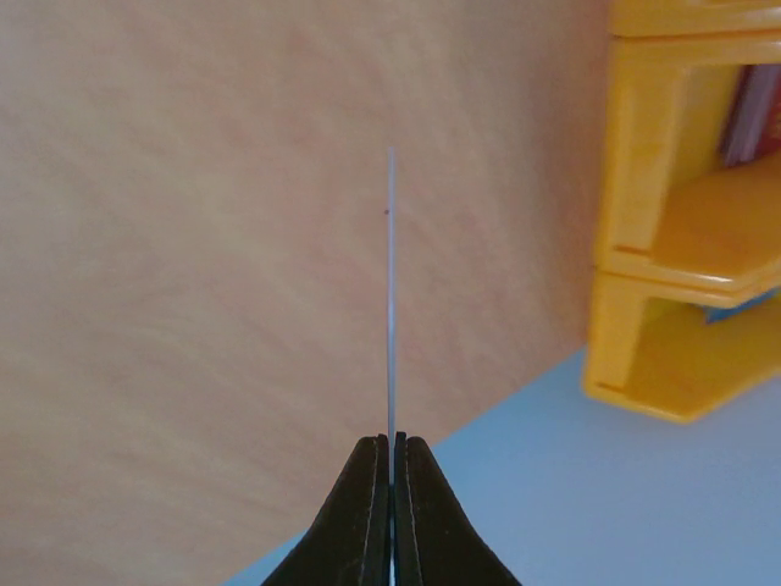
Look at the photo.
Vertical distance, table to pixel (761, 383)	0.072 metres
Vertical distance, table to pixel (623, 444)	0.057 metres
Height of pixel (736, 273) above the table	0.074 metres
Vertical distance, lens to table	0.192 metres
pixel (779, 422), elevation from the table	0.098 metres
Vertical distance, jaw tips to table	0.141 metres
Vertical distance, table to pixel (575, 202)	0.000 metres
